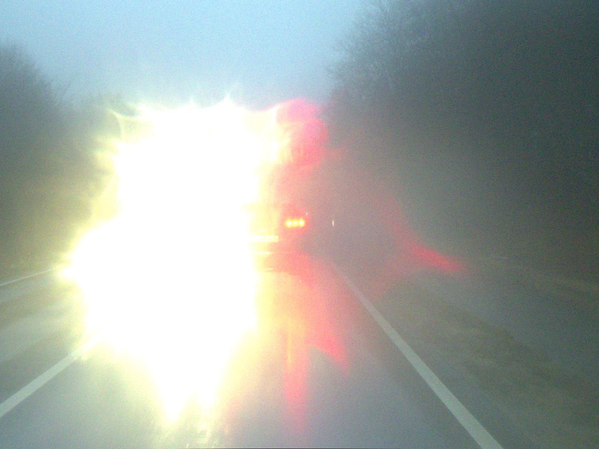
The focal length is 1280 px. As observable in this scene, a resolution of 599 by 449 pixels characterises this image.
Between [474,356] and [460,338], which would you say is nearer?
[474,356]

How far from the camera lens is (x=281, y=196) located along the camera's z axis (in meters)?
21.5

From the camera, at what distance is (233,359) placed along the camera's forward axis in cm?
2154

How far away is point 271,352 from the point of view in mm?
21471

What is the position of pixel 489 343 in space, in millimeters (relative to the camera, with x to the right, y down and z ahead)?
(2088, 1303, 14131)

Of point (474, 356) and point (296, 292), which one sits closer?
point (474, 356)

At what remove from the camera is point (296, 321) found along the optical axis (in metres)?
21.5

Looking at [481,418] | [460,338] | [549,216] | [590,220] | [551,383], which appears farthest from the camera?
[549,216]

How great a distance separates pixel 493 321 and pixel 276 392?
20.6 ft

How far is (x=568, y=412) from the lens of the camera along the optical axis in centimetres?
959

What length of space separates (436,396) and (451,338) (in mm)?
4494

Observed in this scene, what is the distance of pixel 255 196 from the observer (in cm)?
2149

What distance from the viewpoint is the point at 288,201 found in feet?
70.7

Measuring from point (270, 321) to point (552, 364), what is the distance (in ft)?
32.8

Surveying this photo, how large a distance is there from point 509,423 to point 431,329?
652 centimetres

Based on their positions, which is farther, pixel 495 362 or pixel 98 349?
pixel 98 349

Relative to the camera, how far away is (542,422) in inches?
367

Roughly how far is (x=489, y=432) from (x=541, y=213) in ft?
130

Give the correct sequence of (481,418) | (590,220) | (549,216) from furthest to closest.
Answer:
1. (549,216)
2. (590,220)
3. (481,418)

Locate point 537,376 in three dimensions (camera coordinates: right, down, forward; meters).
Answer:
(2.14, 1.37, 11.58)

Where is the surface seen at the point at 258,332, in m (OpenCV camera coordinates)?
(-0.69, 1.80, 21.44)

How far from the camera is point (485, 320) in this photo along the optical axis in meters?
15.7

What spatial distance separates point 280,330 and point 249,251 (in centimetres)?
142
